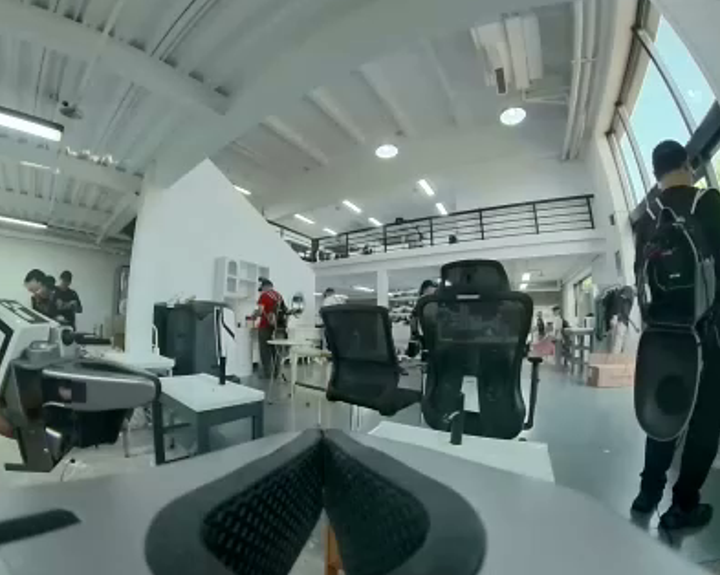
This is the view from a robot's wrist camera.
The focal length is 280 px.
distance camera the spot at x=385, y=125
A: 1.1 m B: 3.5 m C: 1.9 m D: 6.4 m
D
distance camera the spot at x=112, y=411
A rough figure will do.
0.2 m
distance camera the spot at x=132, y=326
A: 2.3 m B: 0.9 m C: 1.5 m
A
